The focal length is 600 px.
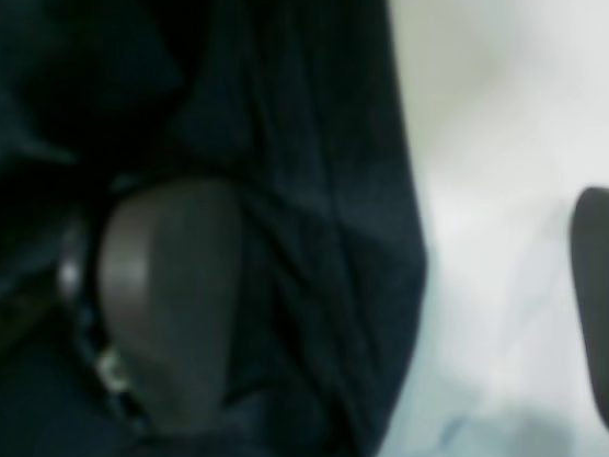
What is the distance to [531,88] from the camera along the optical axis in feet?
0.329

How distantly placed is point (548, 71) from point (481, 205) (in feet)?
0.088

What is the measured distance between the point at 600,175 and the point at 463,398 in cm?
5.8

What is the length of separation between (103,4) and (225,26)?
0.065 feet

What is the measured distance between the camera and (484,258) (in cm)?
11.6

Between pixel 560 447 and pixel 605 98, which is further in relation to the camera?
pixel 560 447

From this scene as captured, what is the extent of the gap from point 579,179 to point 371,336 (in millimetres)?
48

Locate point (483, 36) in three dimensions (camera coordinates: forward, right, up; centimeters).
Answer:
(9.9, 3.0, 3.2)

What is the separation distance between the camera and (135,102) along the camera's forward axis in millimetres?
105

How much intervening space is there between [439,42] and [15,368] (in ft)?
0.255

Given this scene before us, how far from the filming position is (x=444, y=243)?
0.116 meters

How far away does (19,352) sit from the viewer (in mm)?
70

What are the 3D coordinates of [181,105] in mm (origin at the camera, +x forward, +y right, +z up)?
(104, -19, 20)

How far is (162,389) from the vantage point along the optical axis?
0.082m

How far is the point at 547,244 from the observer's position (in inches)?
4.41

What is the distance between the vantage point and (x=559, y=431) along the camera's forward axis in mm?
129

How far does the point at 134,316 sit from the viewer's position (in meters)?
0.076

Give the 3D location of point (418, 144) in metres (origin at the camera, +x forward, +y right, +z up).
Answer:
(0.109, 0.021, 0.015)

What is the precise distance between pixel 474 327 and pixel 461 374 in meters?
0.013
